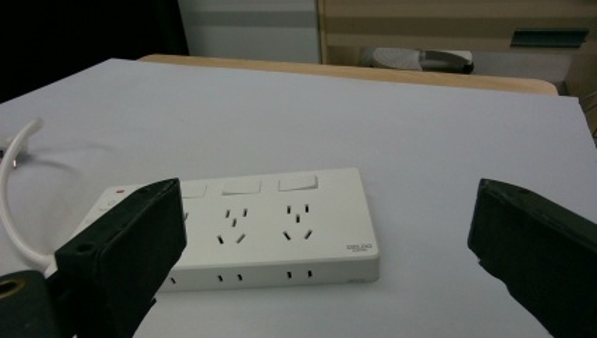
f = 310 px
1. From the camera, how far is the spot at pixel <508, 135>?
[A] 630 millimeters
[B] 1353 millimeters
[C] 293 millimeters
[C] 293 millimeters
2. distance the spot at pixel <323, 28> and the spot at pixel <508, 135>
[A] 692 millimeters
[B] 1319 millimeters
[B] 1319 millimeters
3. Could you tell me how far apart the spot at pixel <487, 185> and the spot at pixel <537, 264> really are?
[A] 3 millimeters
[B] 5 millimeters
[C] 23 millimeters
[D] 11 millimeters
[C] 23 millimeters
